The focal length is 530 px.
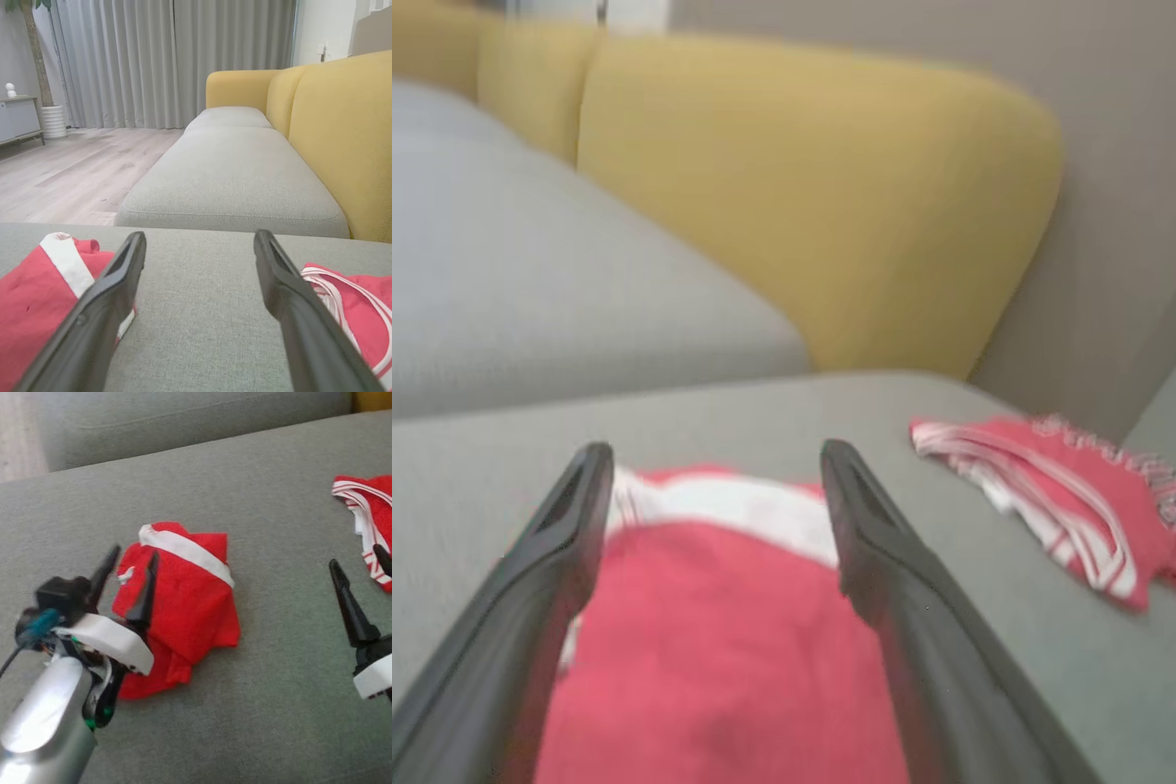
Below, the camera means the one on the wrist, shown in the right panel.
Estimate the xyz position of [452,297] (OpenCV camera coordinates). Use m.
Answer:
(-0.318, -0.092, 0.478)

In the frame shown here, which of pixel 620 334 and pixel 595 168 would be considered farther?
pixel 595 168

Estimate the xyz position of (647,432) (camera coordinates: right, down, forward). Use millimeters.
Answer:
(-93, 28, 353)

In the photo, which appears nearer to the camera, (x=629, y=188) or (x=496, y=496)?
(x=496, y=496)

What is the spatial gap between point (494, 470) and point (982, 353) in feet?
2.620

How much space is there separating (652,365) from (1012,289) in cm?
57.1

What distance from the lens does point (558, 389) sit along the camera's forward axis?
18.81 inches

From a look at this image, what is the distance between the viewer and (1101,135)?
0.766m

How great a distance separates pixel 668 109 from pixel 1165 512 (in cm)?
101.1

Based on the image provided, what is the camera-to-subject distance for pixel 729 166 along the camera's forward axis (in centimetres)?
88.9

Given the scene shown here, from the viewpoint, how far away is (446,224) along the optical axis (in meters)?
0.631

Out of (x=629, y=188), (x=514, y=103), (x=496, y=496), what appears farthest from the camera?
(x=514, y=103)

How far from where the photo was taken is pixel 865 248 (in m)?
0.702

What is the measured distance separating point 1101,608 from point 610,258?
609 millimetres

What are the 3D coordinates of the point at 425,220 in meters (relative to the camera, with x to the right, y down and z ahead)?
(-0.454, -0.221, 0.629)

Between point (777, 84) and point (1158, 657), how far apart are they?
2.666 feet

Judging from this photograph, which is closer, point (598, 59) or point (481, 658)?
point (481, 658)

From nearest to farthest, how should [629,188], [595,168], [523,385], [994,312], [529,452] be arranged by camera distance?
[529,452], [523,385], [994,312], [629,188], [595,168]

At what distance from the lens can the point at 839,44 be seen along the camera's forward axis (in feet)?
3.567

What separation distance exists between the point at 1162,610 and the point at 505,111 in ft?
7.258

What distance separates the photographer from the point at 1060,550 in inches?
13.78

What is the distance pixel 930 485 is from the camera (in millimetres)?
387

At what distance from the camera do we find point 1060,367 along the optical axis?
83.7 centimetres
